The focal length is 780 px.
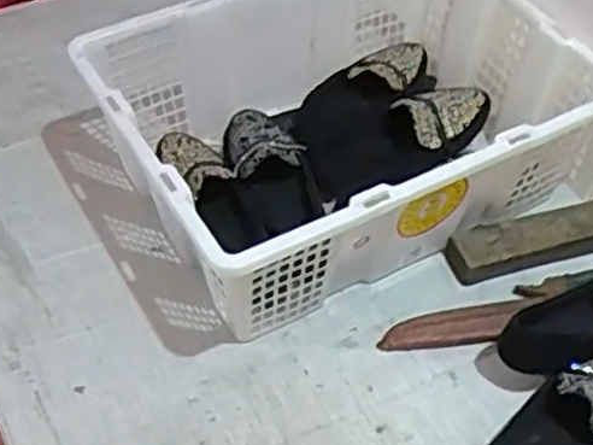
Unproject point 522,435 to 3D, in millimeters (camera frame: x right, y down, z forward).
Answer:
(212, 199, 707)

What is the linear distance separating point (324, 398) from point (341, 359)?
50 millimetres

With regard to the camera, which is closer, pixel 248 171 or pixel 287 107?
pixel 248 171

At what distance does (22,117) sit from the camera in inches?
41.57

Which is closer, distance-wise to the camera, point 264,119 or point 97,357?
point 97,357

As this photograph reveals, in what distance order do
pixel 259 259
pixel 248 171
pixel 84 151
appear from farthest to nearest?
pixel 84 151 → pixel 248 171 → pixel 259 259

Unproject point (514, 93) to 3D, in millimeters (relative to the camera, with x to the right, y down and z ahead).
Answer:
(263, -152, 972)

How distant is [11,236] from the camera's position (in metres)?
0.880

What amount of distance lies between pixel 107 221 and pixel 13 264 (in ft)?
0.372

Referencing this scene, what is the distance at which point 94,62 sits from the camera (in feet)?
2.833

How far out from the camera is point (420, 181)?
72.0cm

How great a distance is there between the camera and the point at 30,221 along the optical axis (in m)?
0.887

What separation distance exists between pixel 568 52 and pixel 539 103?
69mm

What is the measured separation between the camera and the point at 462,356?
2.577ft

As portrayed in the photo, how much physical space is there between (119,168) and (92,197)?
0.052 metres

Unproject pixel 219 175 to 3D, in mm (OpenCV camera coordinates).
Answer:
(-83, -49, 868)

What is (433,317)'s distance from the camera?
2.609ft

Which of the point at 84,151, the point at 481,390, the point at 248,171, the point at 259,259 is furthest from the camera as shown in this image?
the point at 84,151

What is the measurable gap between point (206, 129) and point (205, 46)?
11.2cm

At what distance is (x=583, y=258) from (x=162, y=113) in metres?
0.519

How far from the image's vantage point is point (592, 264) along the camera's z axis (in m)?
0.865

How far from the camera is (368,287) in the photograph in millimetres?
847
